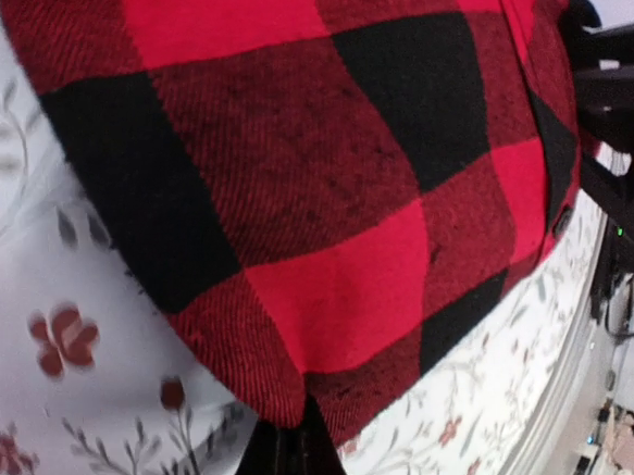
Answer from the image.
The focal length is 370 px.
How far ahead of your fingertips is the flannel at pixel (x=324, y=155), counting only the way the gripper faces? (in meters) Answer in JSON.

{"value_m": 0.021}

